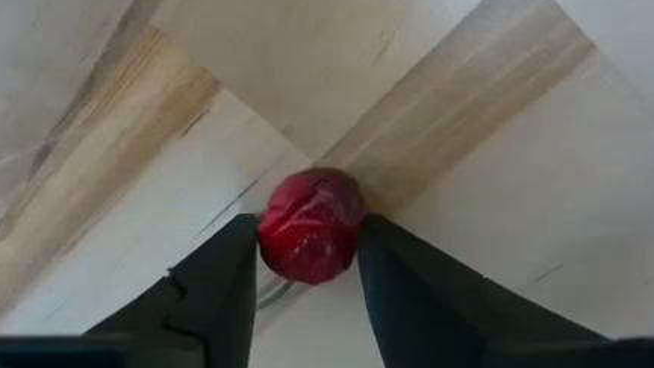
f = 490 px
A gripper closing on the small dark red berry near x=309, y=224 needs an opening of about 1.9 centimetres.
